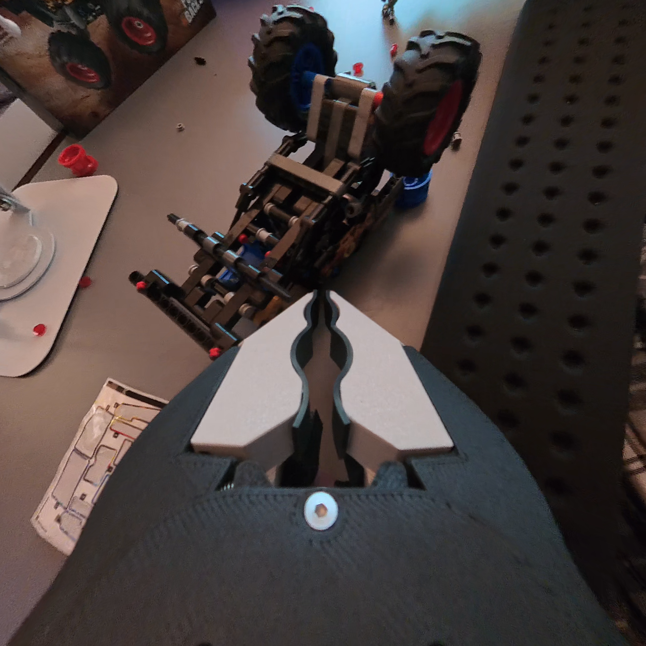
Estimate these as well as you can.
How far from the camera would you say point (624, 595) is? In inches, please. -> About 5.4 inches from the camera.
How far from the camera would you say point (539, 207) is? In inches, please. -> About 6.9 inches from the camera.
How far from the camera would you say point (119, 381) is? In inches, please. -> About 8.6 inches from the camera.
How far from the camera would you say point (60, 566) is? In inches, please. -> About 7.1 inches from the camera.
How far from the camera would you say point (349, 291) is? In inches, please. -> About 8.0 inches from the camera.
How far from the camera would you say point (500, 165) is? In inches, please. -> About 7.6 inches from the camera.
